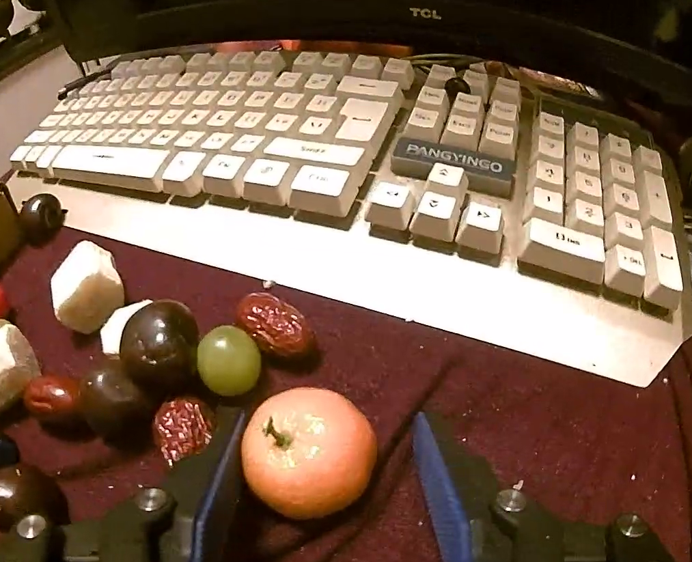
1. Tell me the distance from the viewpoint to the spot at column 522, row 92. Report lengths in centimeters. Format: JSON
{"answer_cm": 20.6}
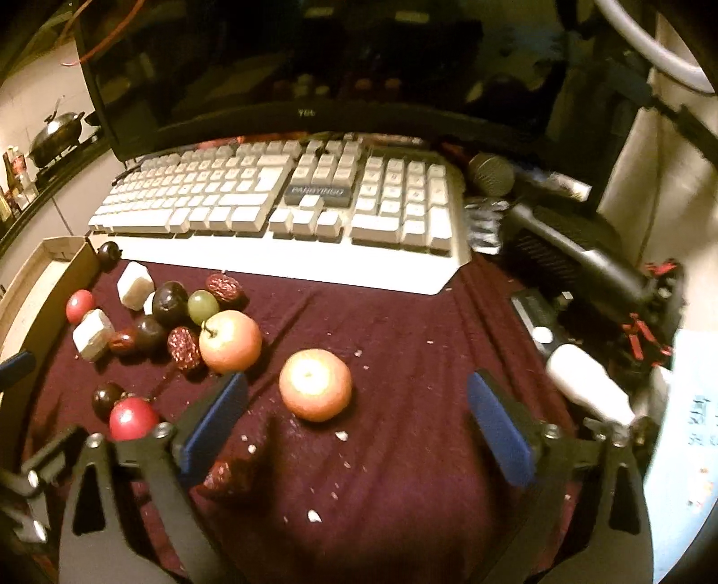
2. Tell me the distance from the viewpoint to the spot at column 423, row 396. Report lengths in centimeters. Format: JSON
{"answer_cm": 13.2}
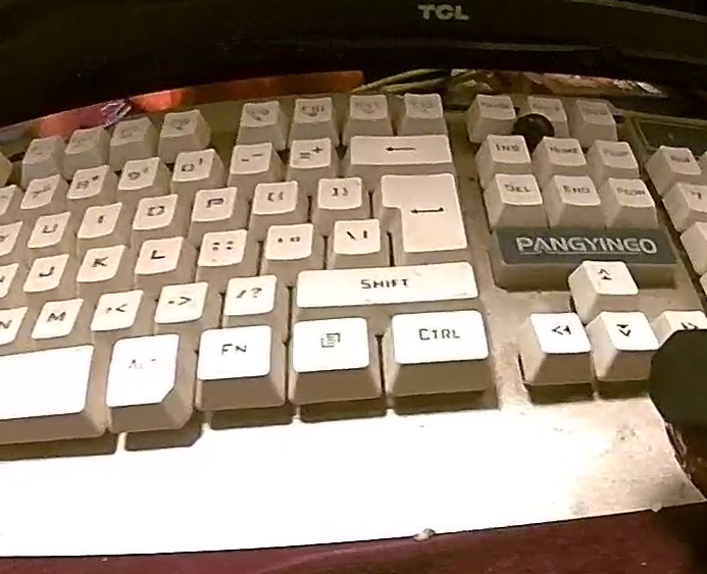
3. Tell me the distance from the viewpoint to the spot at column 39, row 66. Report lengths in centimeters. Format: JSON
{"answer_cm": 22.3}
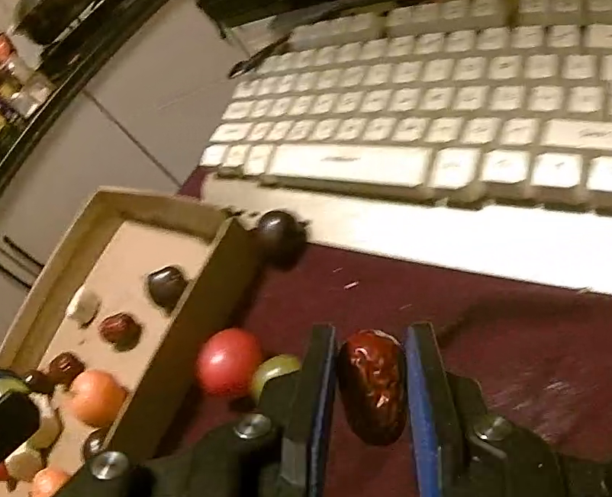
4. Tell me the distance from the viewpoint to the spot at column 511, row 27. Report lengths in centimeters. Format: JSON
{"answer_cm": 20.2}
